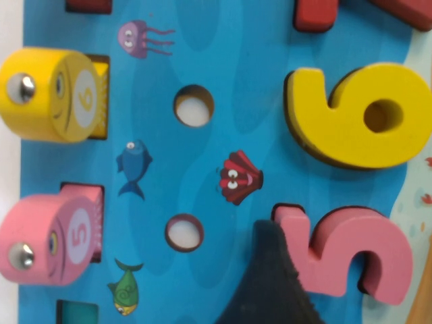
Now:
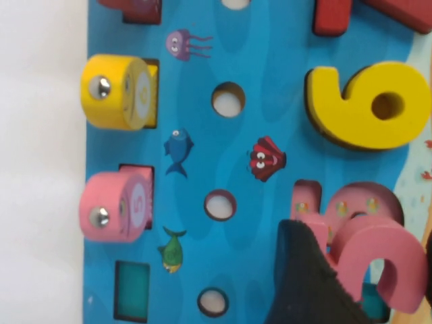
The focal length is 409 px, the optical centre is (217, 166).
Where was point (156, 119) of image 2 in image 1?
[106, 129]
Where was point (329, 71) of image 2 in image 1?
[314, 73]
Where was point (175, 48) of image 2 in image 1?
[129, 43]
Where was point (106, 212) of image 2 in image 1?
[30, 250]
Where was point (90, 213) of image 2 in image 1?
[9, 251]
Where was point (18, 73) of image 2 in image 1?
out of view
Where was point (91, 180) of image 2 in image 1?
[16, 206]
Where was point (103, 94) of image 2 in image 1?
[26, 96]
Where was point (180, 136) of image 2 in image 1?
[136, 149]
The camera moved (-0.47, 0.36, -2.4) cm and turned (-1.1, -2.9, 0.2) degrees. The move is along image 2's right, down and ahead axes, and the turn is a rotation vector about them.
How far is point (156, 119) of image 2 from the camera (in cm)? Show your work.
Match in image 1: (106, 129)
Lens distortion: small
Corrected for the turn = (106, 129) rotated by (1.1, 2.9, -0.2) degrees = (128, 122)
Disparity in x = 128 − 156 = -28 px
Pixels from centre = 128 − 217 = -89 px
Depth = (focal length × move right − pixels from centre × move ahead) / disparity = (409 × (-0.47) − (-89) × (-2.4)) / (-28) = (-192.23 − 213.6) / (-28) = -405.83 / (-28) = 14.5 cm
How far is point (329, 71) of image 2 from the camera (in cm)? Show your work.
Match in image 1: (314, 73)
Lens distortion: small
Corrected for the turn = (314, 73) rotated by (1.1, 2.9, -0.2) degrees = (336, 63)
Disparity in y = 63 − 71 = -8 px, too small to triangulate
Estimated depth ≈ 12.8 cm
